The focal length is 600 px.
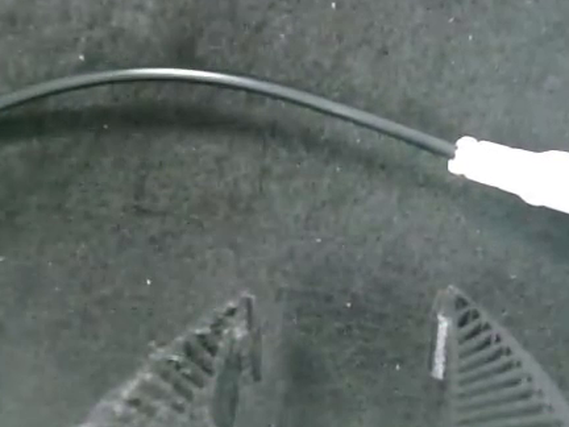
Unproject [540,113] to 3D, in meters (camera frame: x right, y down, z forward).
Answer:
(0.059, -0.023, 0.136)

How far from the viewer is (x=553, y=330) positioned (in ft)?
0.44

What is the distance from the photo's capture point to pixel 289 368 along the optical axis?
0.14 meters

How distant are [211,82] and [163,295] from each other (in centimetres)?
5.0

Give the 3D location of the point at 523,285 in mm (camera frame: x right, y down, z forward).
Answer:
(55, 17, 135)

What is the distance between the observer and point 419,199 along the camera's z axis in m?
0.14

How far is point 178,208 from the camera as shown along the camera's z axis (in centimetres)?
13.9

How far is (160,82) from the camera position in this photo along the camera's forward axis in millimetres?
140

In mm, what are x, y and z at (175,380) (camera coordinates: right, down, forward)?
(-18, 28, 100)

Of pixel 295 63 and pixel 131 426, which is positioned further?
pixel 295 63

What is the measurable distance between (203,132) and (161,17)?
0.090 feet

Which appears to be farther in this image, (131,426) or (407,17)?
(407,17)

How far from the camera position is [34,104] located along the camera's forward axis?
0.14 m

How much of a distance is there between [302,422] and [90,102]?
0.09 metres

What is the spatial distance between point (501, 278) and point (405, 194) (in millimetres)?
29

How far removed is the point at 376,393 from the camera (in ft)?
0.45

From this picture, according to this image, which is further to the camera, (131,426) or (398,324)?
(398,324)

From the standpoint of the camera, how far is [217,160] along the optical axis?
0.14 metres

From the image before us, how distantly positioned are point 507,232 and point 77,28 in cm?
10.9

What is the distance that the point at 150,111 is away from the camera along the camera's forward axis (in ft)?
0.46

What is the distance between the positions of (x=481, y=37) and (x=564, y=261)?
0.06 m
